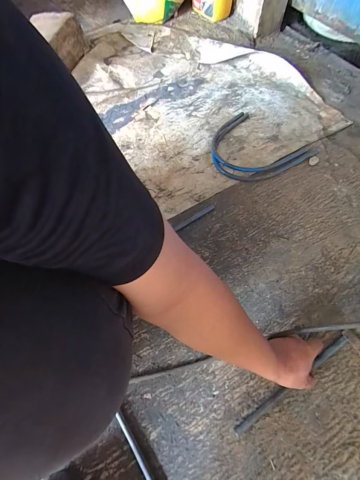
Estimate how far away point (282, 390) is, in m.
0.446
